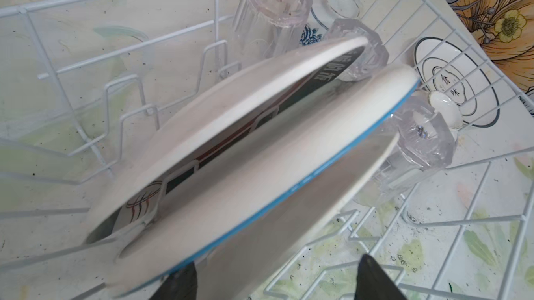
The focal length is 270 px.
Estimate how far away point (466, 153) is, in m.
0.413
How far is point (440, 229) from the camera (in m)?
0.331
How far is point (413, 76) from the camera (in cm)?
10.7
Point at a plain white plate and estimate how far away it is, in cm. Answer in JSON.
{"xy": [302, 157], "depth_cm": 8.6}
